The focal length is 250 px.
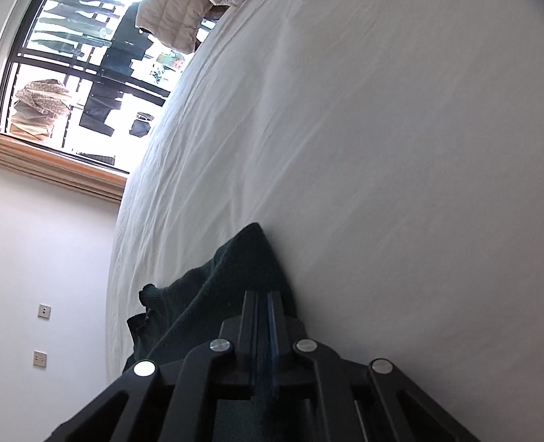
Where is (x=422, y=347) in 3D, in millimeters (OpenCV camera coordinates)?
(57, 46, 69)

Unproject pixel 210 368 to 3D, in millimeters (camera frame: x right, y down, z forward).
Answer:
(-18, 45, 64)

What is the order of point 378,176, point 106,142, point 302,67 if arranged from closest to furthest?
point 378,176 → point 302,67 → point 106,142

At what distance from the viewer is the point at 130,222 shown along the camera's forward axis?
0.715 metres

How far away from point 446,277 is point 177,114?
69.1 centimetres

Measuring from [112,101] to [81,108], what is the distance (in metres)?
0.467

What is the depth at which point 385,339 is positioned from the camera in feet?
0.269

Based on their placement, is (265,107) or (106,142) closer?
(265,107)

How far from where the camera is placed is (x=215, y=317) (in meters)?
0.153

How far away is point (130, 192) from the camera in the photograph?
0.992 metres

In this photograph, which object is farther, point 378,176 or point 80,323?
point 80,323

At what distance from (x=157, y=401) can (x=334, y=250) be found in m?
0.098

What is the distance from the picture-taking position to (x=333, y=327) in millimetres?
102

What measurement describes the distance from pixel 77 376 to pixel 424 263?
156.2 cm

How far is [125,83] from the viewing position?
63.37 inches

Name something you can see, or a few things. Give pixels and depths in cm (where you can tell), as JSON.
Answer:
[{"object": "sweater", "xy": [219, 276], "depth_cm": 15.4}, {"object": "window", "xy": [78, 68]}]

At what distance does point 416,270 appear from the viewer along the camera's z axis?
0.082m

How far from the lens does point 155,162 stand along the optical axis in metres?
0.631
